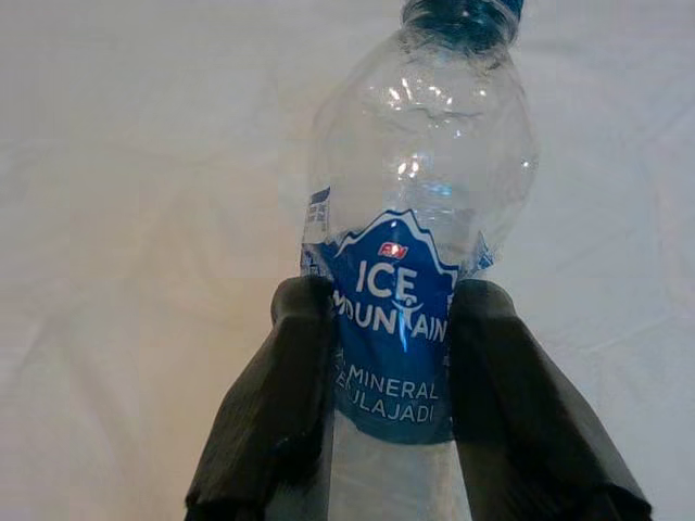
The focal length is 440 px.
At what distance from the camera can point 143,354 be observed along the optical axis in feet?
0.588

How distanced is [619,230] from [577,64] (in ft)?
0.342

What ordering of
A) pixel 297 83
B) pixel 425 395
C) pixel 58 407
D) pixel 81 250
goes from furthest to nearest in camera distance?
1. pixel 297 83
2. pixel 81 250
3. pixel 58 407
4. pixel 425 395

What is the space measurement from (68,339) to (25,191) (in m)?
0.104

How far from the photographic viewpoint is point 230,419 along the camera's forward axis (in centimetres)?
6.4

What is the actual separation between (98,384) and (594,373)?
0.189 m

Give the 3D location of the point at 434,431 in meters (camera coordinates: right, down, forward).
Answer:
(0.016, 0.034, 0.088)

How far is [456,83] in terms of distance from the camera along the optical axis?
92 mm

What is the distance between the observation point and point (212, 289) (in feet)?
0.628

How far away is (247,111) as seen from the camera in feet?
0.810

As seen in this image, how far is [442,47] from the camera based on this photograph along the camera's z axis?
9.2 cm

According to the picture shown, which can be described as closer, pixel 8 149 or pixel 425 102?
pixel 425 102

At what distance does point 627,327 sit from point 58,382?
22.4cm

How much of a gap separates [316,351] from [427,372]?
26mm

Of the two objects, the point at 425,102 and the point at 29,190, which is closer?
the point at 425,102

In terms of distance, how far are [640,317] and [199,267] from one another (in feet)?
0.595

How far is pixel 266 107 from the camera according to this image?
24.6 centimetres

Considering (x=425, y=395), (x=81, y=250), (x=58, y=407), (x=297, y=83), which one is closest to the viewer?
(x=425, y=395)

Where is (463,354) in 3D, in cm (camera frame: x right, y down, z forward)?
(1.9, 1.7, 7.8)

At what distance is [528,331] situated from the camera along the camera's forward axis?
75mm

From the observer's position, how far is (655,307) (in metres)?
0.168

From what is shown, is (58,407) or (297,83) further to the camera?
(297,83)

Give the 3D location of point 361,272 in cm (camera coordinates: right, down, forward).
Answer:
(0.1, 0.3, 8.5)
